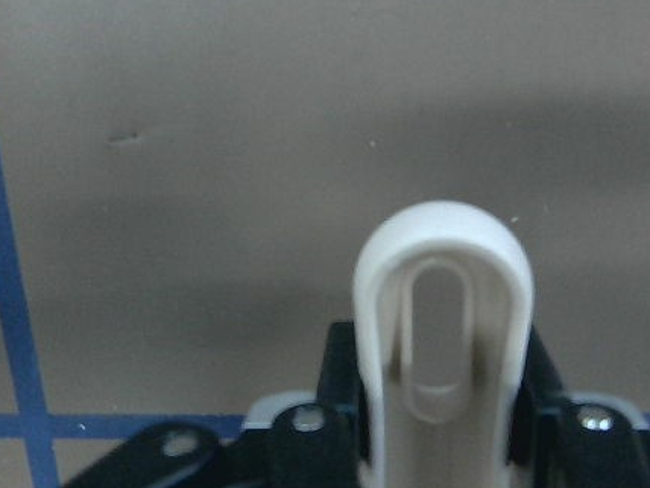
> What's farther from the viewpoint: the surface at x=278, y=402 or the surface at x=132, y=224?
surface at x=132, y=224
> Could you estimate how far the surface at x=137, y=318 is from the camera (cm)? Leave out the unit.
24.2
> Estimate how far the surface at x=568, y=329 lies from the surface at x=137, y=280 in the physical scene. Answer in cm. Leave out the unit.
14.3
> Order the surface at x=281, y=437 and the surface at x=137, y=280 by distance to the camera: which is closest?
surface at x=281, y=437
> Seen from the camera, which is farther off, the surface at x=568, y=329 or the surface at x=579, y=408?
surface at x=568, y=329
